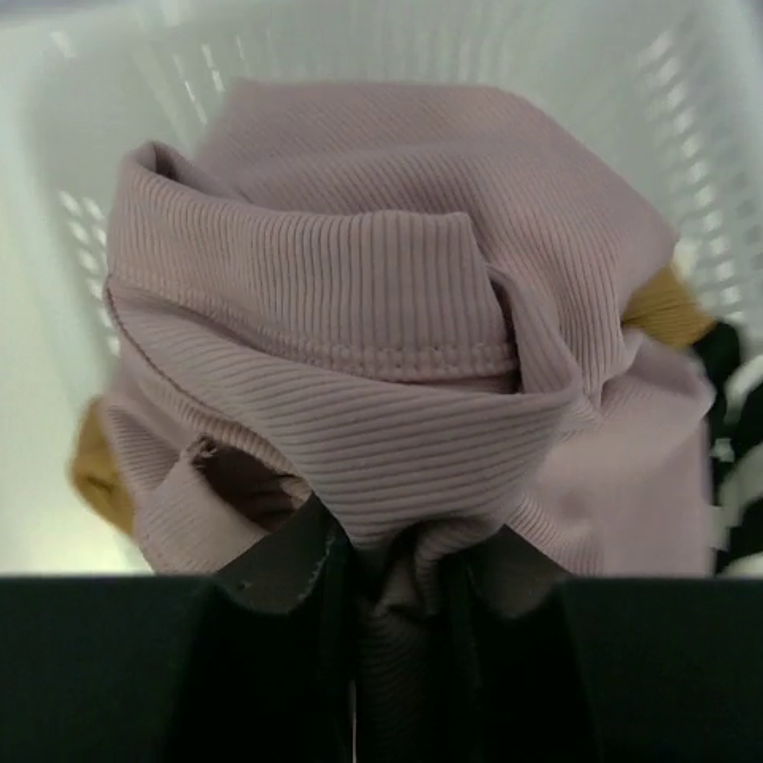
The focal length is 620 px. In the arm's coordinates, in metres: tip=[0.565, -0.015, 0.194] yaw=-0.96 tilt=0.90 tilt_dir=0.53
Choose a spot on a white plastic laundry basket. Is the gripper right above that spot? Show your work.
White plastic laundry basket: at (663, 83)
Spot straight below the gripper: (396, 469)
Gap right in the image ~ 0.122 m
Gap up in the image ~ 0.149 m
Image right, in the arm's axes = (cos(yaw), sin(yaw)) = (cos(-0.96), sin(-0.96)) = (0.574, -0.819)
Image up, in the arm's axes = (-sin(yaw), cos(yaw)) = (0.819, 0.574)
Move = gap right * image right + gap up * image up = 0.122 * (0.574, -0.819) + 0.149 * (0.819, 0.574) = (0.192, -0.014) m
New position = tip + move = (0.565, -0.015) + (0.192, -0.014) = (0.757, -0.029) m
Length of the move = sqrt(0.192**2 + (-0.014)**2) = 0.193 m
Lined up (within 0.02 m)? 0.193 >= 0.02, so no
